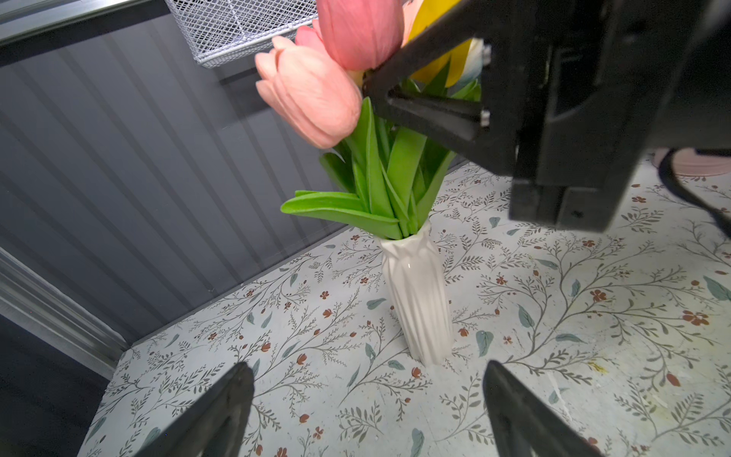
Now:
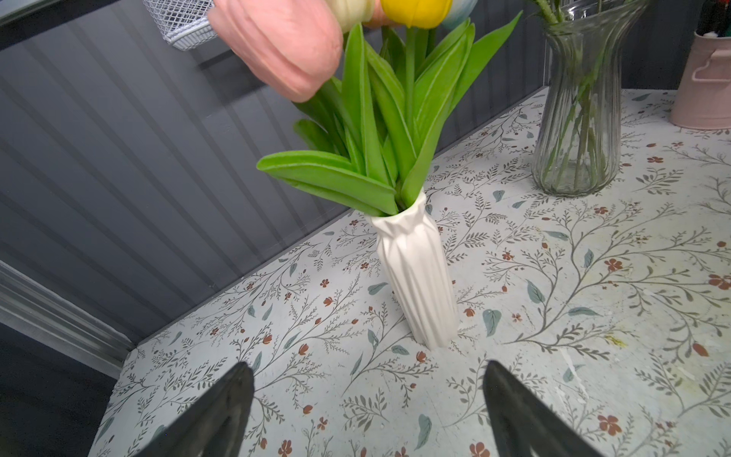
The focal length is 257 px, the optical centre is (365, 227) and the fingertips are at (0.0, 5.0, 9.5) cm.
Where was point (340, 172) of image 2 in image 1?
[351, 214]
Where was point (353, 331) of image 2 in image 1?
[351, 344]
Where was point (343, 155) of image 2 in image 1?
[353, 192]
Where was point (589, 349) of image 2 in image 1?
[573, 374]
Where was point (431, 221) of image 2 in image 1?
[433, 245]
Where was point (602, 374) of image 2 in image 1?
[584, 398]
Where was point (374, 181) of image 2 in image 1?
[380, 218]
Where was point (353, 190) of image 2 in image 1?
[362, 224]
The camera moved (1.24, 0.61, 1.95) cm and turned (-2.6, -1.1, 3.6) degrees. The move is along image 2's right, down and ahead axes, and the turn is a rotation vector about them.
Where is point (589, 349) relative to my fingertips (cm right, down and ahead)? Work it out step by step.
Match in image 1: (573, 374)
Lens distortion: small
Corrected for the turn = (573, 374) rotated by (2.6, 1.1, -3.6) degrees = (585, 348)
Disparity in x = 585 - 589 = -4 px, too small to triangulate
Depth ≈ 24.1 cm
Right of the camera ≈ 21.1 cm
Down from the camera ≈ 10.7 cm
Offset = (right, down, depth) - fingertips = (21.1, 10.7, 24.1) - (0.0, 5.0, 9.5) = (21.1, 5.7, 14.6) cm
Between the fingers? no
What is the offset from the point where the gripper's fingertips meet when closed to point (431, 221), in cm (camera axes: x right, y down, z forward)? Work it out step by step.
Match in image 1: (433, 245)
Lens distortion: small
Corrected for the turn = (433, 245) rotated by (2.6, 1.1, -3.6) degrees = (439, 229)
Disparity in x = 439 - 431 = 8 px, too small to triangulate
Depth ≈ 21.8 cm
Right of the camera = (x - centre x) × depth / focal length = (431 - 365) × 21.8 / 257 = 5.6 cm
Down from the camera = (y - centre y) × depth / focal length = (221 - 227) × 21.8 / 257 = -0.5 cm
Offset = (right, down, depth) - fingertips = (5.6, -0.5, 21.8) - (0.0, 5.0, 9.5) = (5.6, -5.5, 12.3) cm
Between the fingers? no
